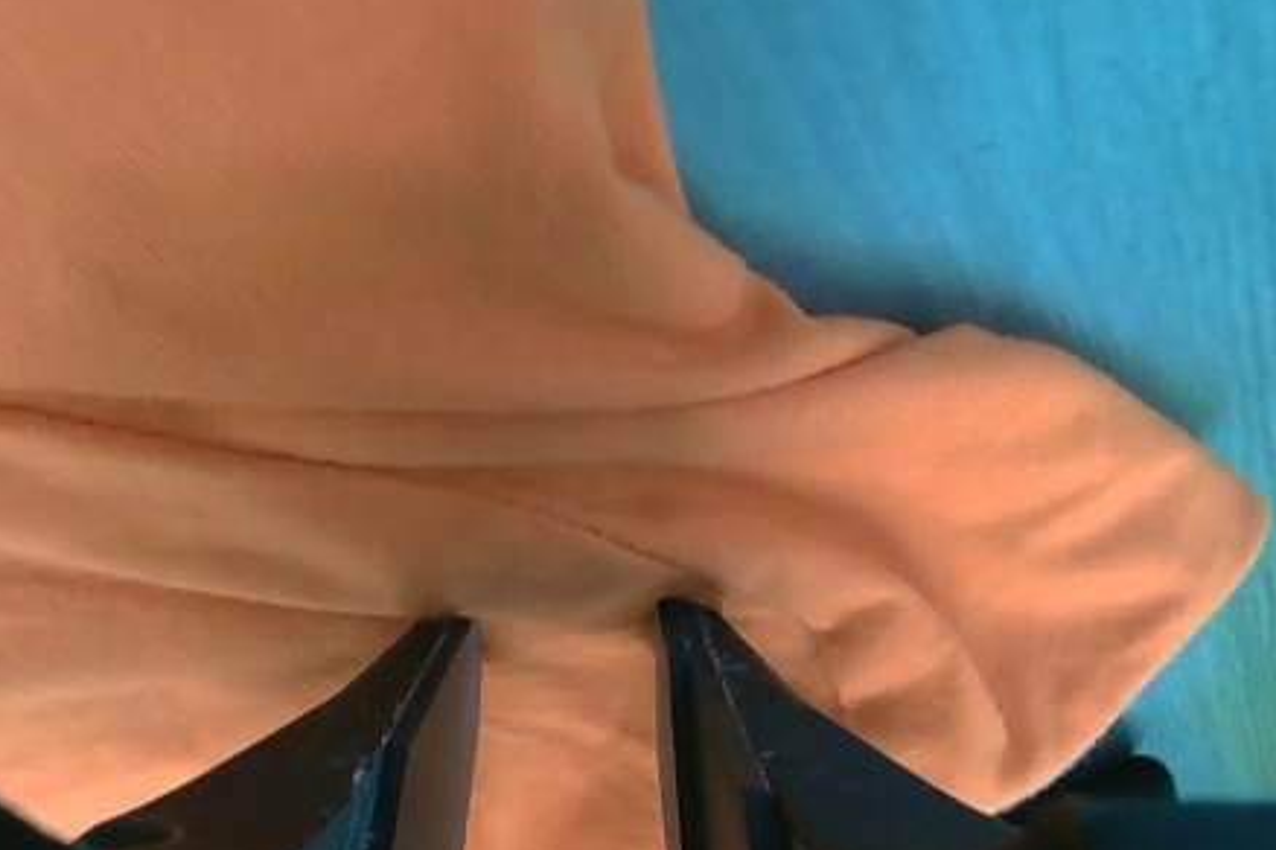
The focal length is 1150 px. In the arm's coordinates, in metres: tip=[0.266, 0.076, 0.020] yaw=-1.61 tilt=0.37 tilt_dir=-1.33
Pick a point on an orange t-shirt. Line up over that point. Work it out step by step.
Orange t-shirt: at (150, 179)
Where the gripper would land: (565, 631)
Offset right in the picture ~ -0.035 m
Offset up in the picture ~ 0.069 m
Picture right, in the arm's axes = (cos(yaw), sin(yaw)) = (cos(-1.61), sin(-1.61)) = (-0.039, -0.999)
Picture up, in the arm's axes = (-sin(yaw), cos(yaw)) = (0.999, -0.039)
Move = offset right * picture right + offset up * picture up = -0.035 * (-0.039, -0.999) + 0.069 * (0.999, -0.039) = (0.070, 0.032) m
New position = tip + move = (0.266, 0.076) + (0.070, 0.032) = (0.336, 0.108) m
Length of the move = sqrt(0.070**2 + 0.032**2) = 0.077 m
Lined up before moving (within 0.02 m)? 0.077 >= 0.02, so no
